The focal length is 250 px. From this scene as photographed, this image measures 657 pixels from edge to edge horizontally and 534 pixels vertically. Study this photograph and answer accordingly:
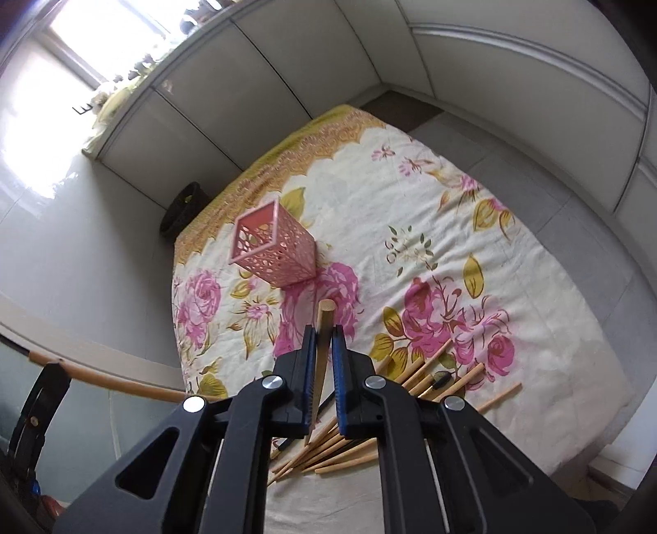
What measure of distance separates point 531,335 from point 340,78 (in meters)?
1.167

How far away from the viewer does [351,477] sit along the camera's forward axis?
8.14 inches

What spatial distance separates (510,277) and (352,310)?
0.619 feet

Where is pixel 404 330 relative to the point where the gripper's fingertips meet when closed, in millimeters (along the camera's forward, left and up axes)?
(131, -86, -27)

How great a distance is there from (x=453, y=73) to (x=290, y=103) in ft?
2.219

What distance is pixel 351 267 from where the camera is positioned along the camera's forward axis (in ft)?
1.080

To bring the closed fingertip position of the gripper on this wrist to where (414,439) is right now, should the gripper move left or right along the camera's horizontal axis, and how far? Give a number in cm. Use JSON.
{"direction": "right", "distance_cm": 2.2}

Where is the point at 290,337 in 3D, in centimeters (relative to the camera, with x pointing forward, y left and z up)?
(32.9, 4.5, -8.8)

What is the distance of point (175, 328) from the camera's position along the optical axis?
0.475m

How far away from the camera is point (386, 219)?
13.17 inches

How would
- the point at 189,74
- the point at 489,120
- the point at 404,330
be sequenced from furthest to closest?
the point at 189,74 → the point at 489,120 → the point at 404,330

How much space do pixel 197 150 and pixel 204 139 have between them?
2.36 inches

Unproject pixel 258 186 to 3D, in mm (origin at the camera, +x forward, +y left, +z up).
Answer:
(526, 147, 189)

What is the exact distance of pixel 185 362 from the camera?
0.417m

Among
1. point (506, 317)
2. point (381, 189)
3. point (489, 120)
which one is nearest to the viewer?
point (506, 317)

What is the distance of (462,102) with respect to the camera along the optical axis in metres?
0.613

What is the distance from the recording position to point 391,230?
323 millimetres

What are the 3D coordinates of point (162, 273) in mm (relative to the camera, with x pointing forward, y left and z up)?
(806, 600, -6)

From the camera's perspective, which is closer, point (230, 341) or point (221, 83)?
point (230, 341)

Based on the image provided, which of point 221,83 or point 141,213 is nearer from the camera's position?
point 221,83

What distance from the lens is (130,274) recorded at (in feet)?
2.144

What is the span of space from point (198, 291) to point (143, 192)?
81.8 centimetres

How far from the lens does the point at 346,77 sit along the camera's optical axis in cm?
88.8

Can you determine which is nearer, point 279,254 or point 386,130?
point 279,254

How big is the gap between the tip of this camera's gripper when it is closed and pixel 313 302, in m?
0.207

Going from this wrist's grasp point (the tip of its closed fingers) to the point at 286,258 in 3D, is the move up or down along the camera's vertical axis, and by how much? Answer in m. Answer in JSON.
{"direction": "up", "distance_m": 0.052}

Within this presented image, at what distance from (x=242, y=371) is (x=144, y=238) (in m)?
0.789
